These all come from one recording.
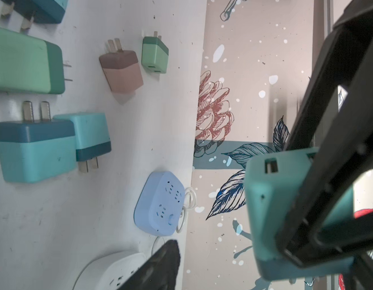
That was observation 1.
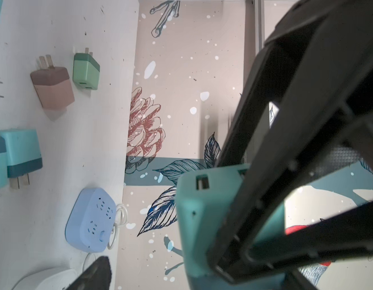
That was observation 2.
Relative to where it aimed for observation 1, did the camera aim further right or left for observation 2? right
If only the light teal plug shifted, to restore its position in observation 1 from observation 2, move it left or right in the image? right
